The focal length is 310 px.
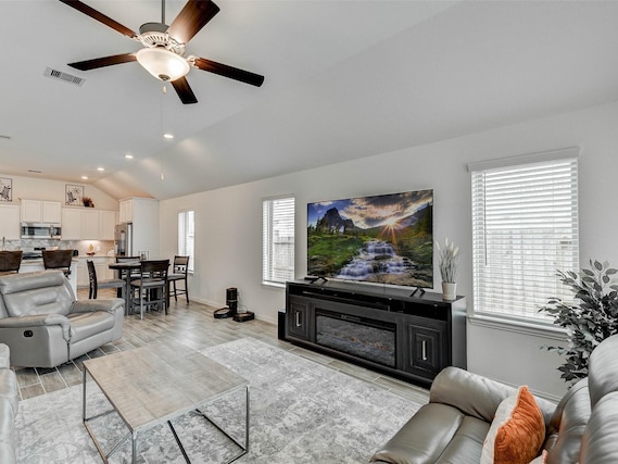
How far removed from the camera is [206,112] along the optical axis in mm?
4073

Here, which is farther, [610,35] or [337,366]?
[337,366]

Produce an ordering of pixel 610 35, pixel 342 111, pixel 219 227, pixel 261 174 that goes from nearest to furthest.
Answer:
pixel 610 35 < pixel 342 111 < pixel 261 174 < pixel 219 227

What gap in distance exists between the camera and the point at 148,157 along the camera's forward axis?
6352 mm

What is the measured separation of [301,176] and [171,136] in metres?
2.18

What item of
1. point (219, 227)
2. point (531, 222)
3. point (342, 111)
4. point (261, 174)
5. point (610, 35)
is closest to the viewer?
point (610, 35)

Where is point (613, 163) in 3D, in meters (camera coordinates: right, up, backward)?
(2.46, 0.55, -2.40)

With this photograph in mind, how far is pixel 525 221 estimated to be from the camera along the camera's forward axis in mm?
2847

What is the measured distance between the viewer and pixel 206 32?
99.1 inches

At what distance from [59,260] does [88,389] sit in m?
4.11

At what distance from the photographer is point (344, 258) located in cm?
419

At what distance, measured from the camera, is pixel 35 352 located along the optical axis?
3426 millimetres

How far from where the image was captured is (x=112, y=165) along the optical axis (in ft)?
23.4

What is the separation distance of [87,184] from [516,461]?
37.5 feet

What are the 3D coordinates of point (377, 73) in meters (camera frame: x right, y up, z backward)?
(0.62, 1.42, -2.77)

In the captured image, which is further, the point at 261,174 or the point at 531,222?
the point at 261,174

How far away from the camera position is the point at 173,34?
196cm

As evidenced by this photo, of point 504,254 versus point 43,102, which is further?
point 43,102

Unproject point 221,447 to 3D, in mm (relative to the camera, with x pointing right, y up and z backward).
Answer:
(-603, -1491, -2197)

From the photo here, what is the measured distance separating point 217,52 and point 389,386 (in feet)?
11.4

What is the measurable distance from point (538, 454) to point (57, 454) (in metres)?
2.84

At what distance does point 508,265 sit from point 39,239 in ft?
35.2

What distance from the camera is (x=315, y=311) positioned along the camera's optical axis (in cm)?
405
